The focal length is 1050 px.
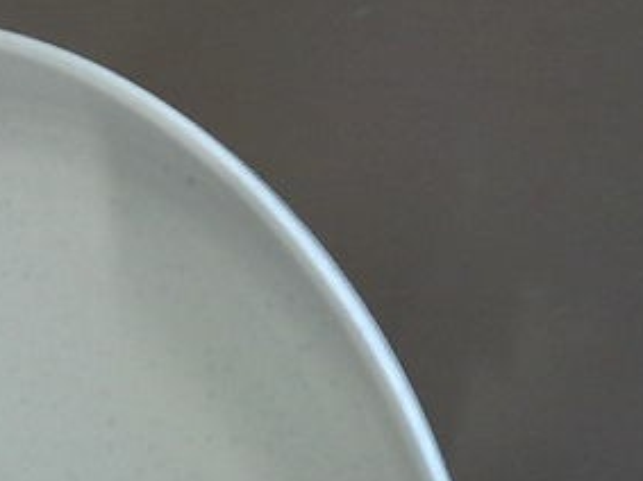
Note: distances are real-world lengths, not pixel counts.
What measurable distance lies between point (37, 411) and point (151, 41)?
0.278 feet

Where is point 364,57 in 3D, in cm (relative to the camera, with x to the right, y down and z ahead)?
(0.9, -4.0, 22.5)

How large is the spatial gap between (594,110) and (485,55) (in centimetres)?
2.5

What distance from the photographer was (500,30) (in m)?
0.21

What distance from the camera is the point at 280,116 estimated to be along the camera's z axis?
0.23 metres

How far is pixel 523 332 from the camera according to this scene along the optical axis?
0.736 feet

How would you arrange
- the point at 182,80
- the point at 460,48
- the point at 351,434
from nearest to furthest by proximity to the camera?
the point at 351,434 < the point at 460,48 < the point at 182,80

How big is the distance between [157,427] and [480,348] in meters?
0.07

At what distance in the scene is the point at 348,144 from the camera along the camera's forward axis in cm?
23.0

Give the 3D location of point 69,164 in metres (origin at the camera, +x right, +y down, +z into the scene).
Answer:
(-0.047, -0.015, 0.201)

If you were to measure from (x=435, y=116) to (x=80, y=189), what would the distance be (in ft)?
0.24

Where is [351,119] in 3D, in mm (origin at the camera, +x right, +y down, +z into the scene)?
(6, -27, 229)

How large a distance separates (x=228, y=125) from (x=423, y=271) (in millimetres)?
55

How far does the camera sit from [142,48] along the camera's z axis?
0.24 metres

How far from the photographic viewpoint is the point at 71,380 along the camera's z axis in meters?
0.21

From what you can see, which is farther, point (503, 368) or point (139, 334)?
point (503, 368)

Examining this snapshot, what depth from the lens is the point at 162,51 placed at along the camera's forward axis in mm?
241

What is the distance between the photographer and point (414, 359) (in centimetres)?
23.4

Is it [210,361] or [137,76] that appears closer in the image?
[210,361]

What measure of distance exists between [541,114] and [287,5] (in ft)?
0.20

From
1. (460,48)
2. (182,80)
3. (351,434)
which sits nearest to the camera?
(351,434)

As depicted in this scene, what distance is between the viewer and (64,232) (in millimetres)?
205

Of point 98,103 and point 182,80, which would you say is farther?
point 182,80
